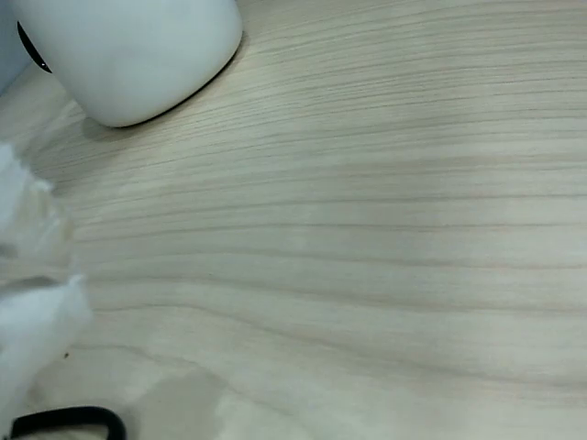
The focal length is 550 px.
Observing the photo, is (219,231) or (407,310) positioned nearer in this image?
(407,310)

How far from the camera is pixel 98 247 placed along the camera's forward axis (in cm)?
11.1

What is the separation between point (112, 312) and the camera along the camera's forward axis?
0.094 metres

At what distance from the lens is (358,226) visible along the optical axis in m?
0.081

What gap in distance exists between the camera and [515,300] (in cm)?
6.2

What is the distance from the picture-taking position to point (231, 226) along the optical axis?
95 millimetres

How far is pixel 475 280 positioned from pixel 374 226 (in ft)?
0.063

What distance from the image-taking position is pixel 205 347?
0.078 metres

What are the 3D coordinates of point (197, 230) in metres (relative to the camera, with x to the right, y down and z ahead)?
(-0.022, 0.000, 0.098)

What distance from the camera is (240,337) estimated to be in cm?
7.7

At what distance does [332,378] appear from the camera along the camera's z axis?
66mm

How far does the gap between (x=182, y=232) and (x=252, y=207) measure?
15 mm

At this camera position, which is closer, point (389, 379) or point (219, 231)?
point (389, 379)

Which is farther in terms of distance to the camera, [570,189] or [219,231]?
[219,231]

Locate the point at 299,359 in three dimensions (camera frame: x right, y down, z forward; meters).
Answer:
(-0.003, 0.017, 0.070)

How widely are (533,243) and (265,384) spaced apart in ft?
0.130

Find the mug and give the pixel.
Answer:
(138, 55)
